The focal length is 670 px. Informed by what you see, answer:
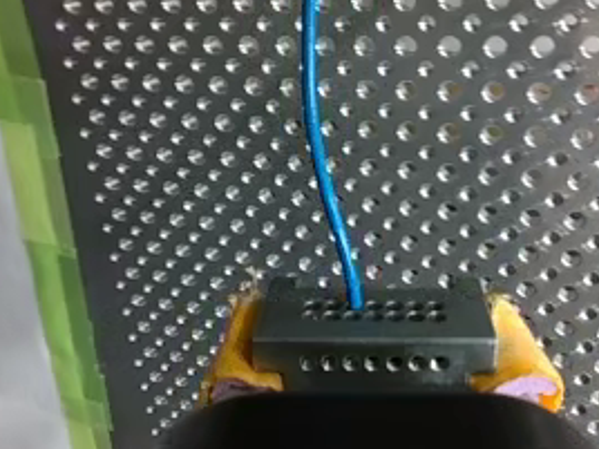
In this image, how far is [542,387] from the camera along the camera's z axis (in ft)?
0.362

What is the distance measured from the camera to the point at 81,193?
16.56 inches

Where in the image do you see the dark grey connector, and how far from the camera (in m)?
[374,331], 0.113 m

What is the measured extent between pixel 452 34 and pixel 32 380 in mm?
405

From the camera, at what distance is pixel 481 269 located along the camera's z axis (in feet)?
1.098

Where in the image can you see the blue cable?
[322, 155]

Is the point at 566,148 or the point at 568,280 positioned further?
the point at 568,280

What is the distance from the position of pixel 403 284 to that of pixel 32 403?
13.10 inches

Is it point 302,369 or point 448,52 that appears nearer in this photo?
point 302,369

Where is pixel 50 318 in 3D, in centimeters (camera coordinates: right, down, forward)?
(-17.0, 6.5, 48.2)

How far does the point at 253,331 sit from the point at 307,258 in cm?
26.0

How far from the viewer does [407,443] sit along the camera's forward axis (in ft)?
0.254

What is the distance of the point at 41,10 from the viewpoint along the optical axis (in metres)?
0.376

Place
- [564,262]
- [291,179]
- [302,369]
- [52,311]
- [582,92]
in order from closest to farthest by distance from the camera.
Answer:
[302,369]
[582,92]
[564,262]
[291,179]
[52,311]

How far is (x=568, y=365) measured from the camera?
33.9 centimetres

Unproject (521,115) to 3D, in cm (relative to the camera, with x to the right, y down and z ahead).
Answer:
(10.0, -5.0, 29.7)

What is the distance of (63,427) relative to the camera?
53.4 centimetres

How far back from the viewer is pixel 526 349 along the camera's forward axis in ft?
0.377

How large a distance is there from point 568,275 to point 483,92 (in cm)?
9.9
